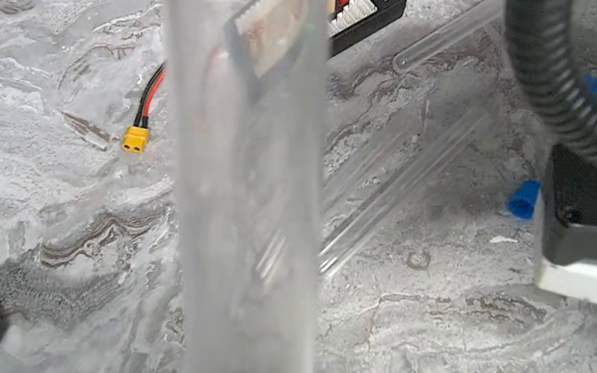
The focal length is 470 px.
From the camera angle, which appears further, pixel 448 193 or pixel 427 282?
pixel 448 193

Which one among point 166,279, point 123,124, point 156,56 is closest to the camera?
point 166,279

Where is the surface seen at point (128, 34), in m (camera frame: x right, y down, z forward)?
(-0.139, -0.116, 0.365)

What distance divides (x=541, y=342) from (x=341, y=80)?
0.20 metres

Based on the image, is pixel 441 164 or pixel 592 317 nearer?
pixel 592 317

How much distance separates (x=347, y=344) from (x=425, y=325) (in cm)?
4.5

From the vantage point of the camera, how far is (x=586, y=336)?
26.6cm

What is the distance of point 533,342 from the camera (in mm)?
266

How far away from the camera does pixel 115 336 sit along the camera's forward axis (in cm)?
26.8

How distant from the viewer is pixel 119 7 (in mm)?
377

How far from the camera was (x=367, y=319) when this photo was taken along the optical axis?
271 mm

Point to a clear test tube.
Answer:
(242, 140)

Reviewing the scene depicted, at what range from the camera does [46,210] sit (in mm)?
302

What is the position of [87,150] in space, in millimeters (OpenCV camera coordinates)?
(-152, -24, 320)

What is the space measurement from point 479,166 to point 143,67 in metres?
0.25

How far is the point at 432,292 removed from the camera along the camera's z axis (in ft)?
0.91

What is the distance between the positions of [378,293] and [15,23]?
35.5cm

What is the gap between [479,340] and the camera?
266 millimetres
